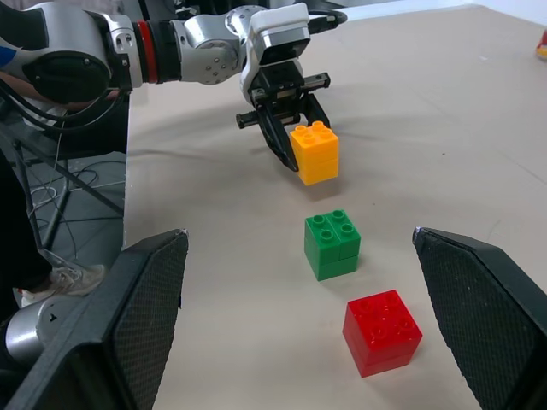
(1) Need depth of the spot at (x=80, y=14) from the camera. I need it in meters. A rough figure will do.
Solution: 0.28 meters
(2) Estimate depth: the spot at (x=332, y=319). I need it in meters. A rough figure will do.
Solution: 0.23 meters
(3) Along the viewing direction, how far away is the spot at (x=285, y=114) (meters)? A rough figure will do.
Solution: 0.34 meters
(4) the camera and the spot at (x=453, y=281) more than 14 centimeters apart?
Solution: no
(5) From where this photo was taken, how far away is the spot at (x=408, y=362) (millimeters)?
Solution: 201 millimeters
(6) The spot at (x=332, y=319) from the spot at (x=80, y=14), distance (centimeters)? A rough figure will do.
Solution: 32 centimeters
